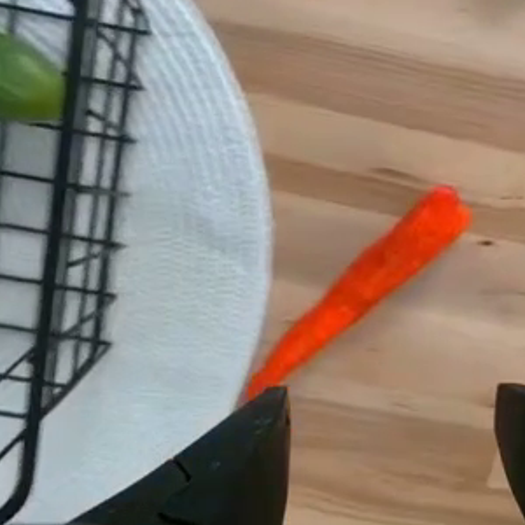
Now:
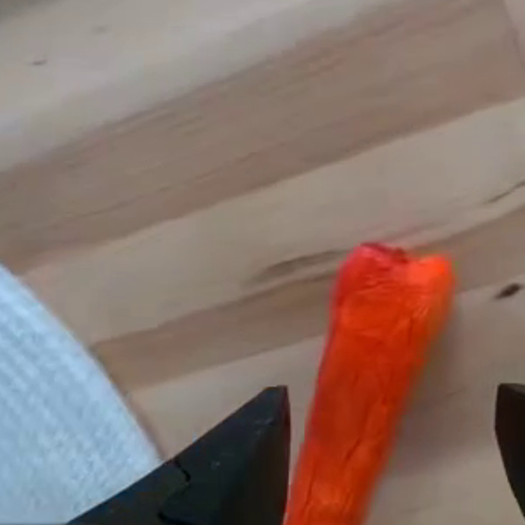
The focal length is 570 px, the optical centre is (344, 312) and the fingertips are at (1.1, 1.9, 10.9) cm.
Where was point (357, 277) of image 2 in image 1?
[435, 198]
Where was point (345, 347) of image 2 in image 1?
[413, 227]
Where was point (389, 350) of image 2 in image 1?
[432, 239]
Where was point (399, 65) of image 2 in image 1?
[501, 110]
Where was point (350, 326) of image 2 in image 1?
[421, 218]
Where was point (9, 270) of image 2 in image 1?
[240, 85]
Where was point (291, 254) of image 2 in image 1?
[394, 167]
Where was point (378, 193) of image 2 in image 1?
[454, 163]
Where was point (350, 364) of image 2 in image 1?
[416, 235]
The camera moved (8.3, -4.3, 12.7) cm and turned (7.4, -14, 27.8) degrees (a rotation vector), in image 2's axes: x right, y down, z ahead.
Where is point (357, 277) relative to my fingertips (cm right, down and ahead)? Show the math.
Match in image 1: (435, 198)
Lens distortion: small
Corrected for the turn = (435, 198) rotated by (-7.4, 14, -27.8) degrees = (527, 202)
Parallax in x = 527 − 357 = 170 px
Pixels from centre = 527 − 344 = 183 px
Depth = (focal length × move right − pixels from centre × move ahead) ÷ parallax = (570 × 8.3 − 183 × 12.7) ÷ 170 = (4731 − 2324.1) ÷ 170 = 2406.9 ÷ 170 = 14.2 cm
Right of the camera = (x − centre x) × depth ÷ focal length = (357 − 344) × 14.2 ÷ 570 = 0.3 cm
Down from the camera = (y − centre y) × depth ÷ focal length = (277 − 312) × 14.2 ÷ 570 = -0.9 cm
Offset = (right, down, depth) − fingertips = (0.3, -0.9, 14.2) − (1.1, 1.9, 10.9) = (-0.8, -2.8, 3.3) cm
Between the fingers? no
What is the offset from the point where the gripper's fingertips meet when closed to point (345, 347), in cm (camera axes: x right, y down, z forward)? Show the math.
Match in image 1: (413, 227)
Lens distortion: small
Corrected for the turn = (413, 227) rotated by (-7.4, 14, -27.8) degrees = (521, 239)
Parallax in x = 521 − 345 = 176 px
Pixels from centre = 521 − 344 = 177 px
Depth = (focal length × move right − pixels from centre × move ahead) ÷ parallax = (570 × 8.3 − 177 × 12.7) ÷ 176 = (4731 − 2247.9) ÷ 176 = 2483.1 ÷ 176 = 14.1 cm
Right of the camera = (x − centre x) × depth ÷ focal length = (345 − 344) × 14.1 ÷ 570 = 0.0 cm
Down from the camera = (y − centre y) × depth ÷ focal length = (347 − 312) × 14.1 ÷ 570 = 0.9 cm
Offset = (right, down, depth) − fingertips = (0.0, 0.9, 14.1) − (1.1, 1.9, 10.9) = (-1.1, -1.0, 3.2) cm
Between the fingers? no
